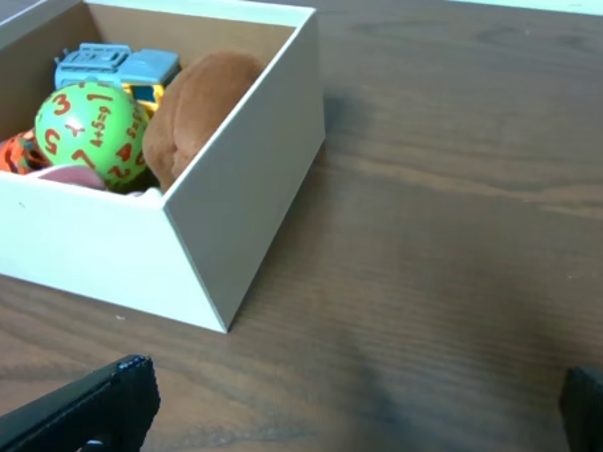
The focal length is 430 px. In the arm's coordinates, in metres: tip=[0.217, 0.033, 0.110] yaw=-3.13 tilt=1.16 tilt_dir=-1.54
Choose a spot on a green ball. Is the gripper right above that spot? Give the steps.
Green ball: at (90, 118)
Going straight down, the gripper lands: below the picture
Gap right in the picture ≈ -0.160 m
Gap up in the picture ≈ 0.184 m
Picture right, in the arm's axes = (cos(yaw), sin(yaw)) = (cos(-3.13), sin(-3.13)) = (-1.000, -0.012)
Picture up, in the arm's axes = (-sin(yaw), cos(yaw)) = (0.012, -1.000)
Move = gap right × picture right + gap up × picture up = -0.160 × (-1.000, -0.012) + 0.184 × (0.012, -1.000) = (0.162, -0.182) m
Goal = tip + move = (0.217, 0.033) + (0.162, -0.182) = (0.379, -0.149) m
Length of the move = √(0.162² + (-0.182)²) = 0.244 m
Lined up (within 0.02 m)? 0.244 ≥ 0.02, so no
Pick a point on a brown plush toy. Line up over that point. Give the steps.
Brown plush toy: at (206, 91)
Going straight down, the gripper lands: below the picture
Gap right in the picture ≈ -0.088 m
Gap up in the picture ≈ 0.189 m
Picture right, in the arm's axes = (cos(yaw), sin(yaw)) = (cos(-3.13), sin(-3.13)) = (-1.000, -0.012)
Picture up, in the arm's axes = (-sin(yaw), cos(yaw)) = (0.012, -1.000)
Move = gap right × picture right + gap up × picture up = -0.088 × (-1.000, -0.012) + 0.189 × (0.012, -1.000) = (0.090, -0.188) m
Goal = tip + move = (0.217, 0.033) + (0.090, -0.188) = (0.307, -0.155) m
Length of the move = √(0.090² + (-0.188)²) = 0.208 m
Lined up to begin with (within 0.02 m)? 0.208 ≥ 0.02, so no
